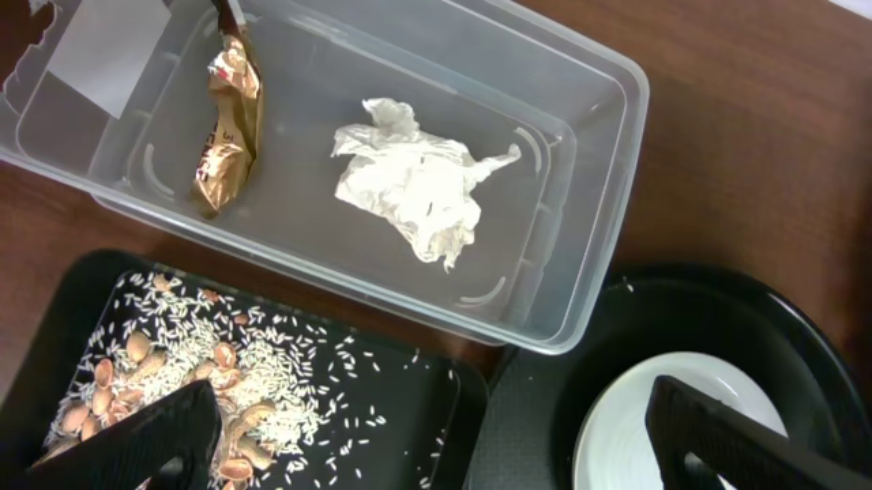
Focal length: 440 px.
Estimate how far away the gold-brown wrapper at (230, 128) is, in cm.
30.5
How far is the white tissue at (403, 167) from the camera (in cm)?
30.2
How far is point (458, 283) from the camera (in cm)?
33.7
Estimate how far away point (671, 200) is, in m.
0.39
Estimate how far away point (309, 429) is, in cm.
30.9
